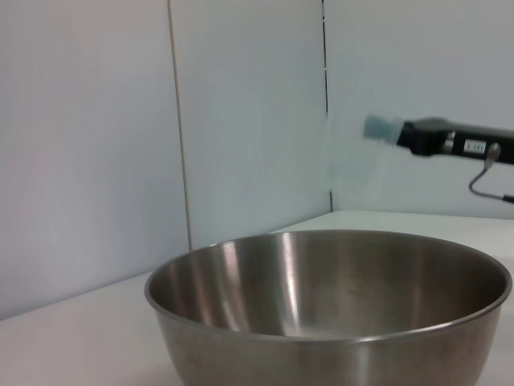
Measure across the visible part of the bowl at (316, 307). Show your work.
Physical size ≈ 18.4 cm
Edge pixels: (153, 307), (500, 307)
Size in the image = 500 - 153 = 347 px
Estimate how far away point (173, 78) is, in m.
0.66
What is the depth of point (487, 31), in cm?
76.0
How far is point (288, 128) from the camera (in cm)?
86.0
